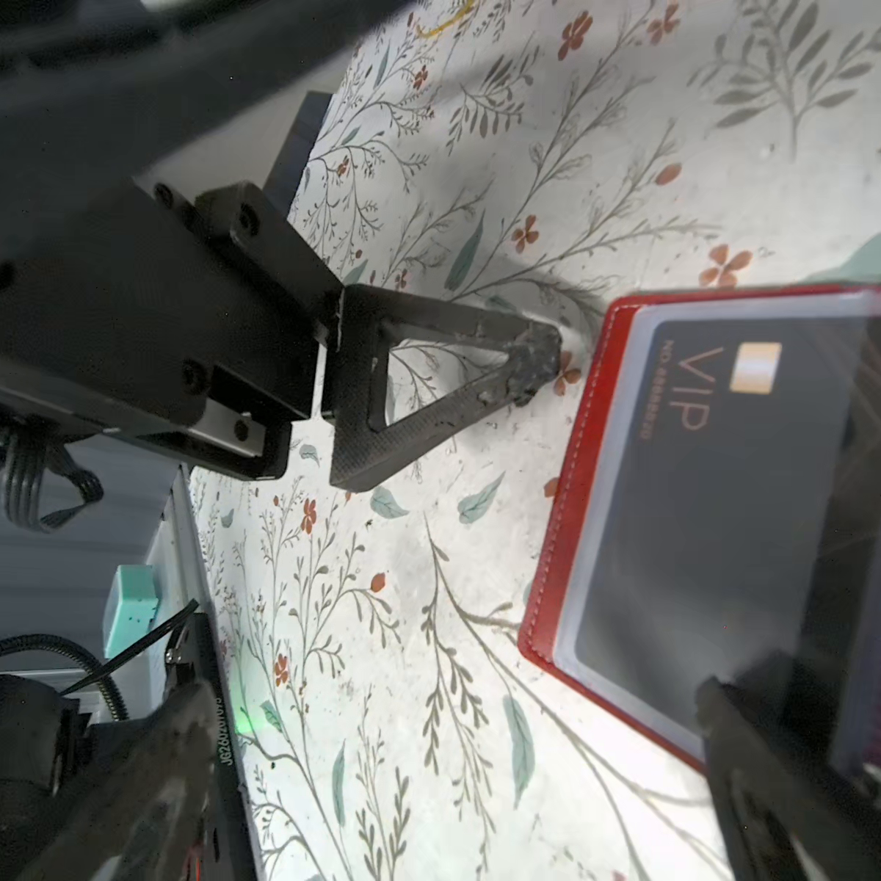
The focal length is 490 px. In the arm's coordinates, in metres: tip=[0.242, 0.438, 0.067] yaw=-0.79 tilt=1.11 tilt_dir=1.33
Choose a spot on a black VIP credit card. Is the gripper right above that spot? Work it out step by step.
Black VIP credit card: at (719, 490)
Going straight down, the gripper lands at: (589, 703)
Offset right in the image: about 0.041 m
Offset up in the image: about 0.041 m
Image right, in the arm's axes = (cos(yaw), sin(yaw)) = (cos(-0.79), sin(-0.79)) = (0.704, -0.710)
Image up, in the arm's axes = (-sin(yaw), cos(yaw)) = (0.710, 0.704)
Move = offset right * image right + offset up * image up = 0.041 * (0.704, -0.710) + 0.041 * (0.710, 0.704) = (0.058, 0.000) m
Target = tip + move = (0.242, 0.438) + (0.058, 0.000) = (0.300, 0.438) m
Distance to move = sqrt(0.058^2 + 0.000^2) = 0.058 m
Lined up (within 0.02 m)? 0.058 >= 0.02, so no
